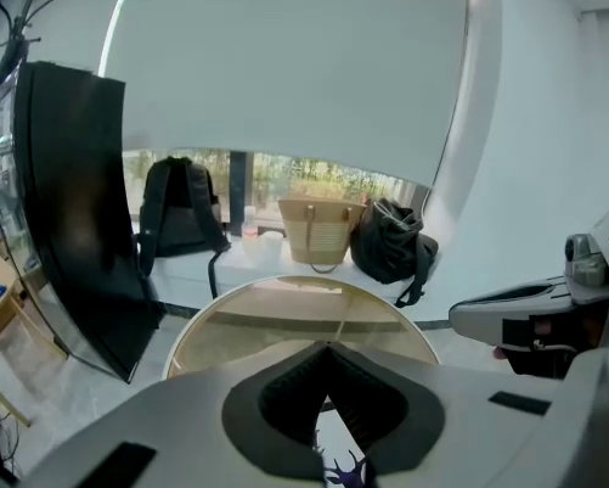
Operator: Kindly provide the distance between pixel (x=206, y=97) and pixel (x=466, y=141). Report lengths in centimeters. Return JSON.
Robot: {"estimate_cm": 105.9}
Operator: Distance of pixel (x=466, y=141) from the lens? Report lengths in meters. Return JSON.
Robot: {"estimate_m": 0.544}
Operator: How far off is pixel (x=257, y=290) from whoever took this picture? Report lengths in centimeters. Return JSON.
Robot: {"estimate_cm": 51.0}
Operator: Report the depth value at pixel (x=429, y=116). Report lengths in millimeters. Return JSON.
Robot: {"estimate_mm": 584}
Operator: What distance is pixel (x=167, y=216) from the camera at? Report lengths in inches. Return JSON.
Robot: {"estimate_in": 24.7}
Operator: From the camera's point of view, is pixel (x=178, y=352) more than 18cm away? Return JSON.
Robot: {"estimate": true}
